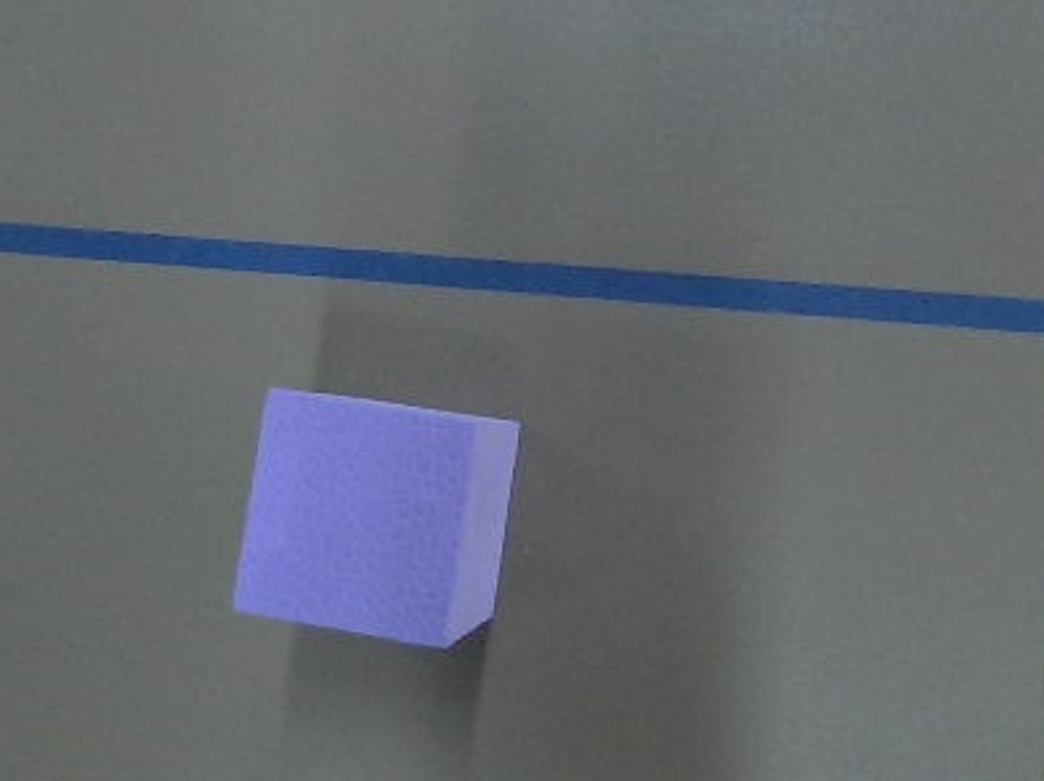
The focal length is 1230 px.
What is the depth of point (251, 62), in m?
0.41
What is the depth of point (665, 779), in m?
0.37
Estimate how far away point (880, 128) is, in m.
0.38
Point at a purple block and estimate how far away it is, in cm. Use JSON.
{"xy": [378, 498], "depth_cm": 32.9}
